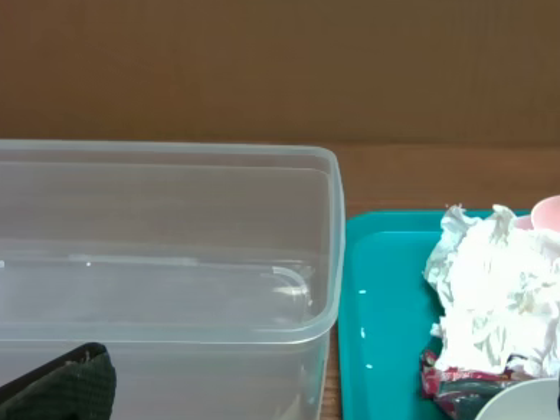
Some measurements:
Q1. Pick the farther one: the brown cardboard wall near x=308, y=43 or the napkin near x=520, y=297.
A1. The brown cardboard wall

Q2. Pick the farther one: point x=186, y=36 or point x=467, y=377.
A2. Point x=186, y=36

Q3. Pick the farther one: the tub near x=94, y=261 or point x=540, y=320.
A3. The tub near x=94, y=261

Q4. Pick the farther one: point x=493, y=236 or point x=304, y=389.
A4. Point x=493, y=236

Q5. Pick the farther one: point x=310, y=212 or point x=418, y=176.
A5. Point x=418, y=176

